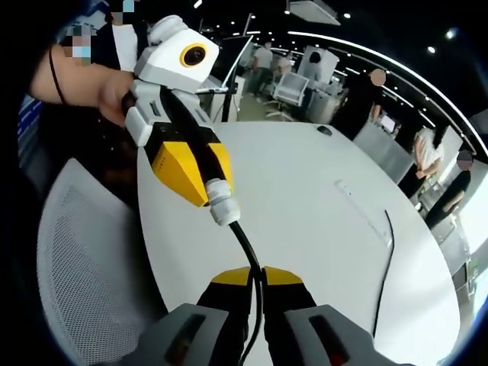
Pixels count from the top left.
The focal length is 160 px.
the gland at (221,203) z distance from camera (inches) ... 4
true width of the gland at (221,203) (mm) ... 17
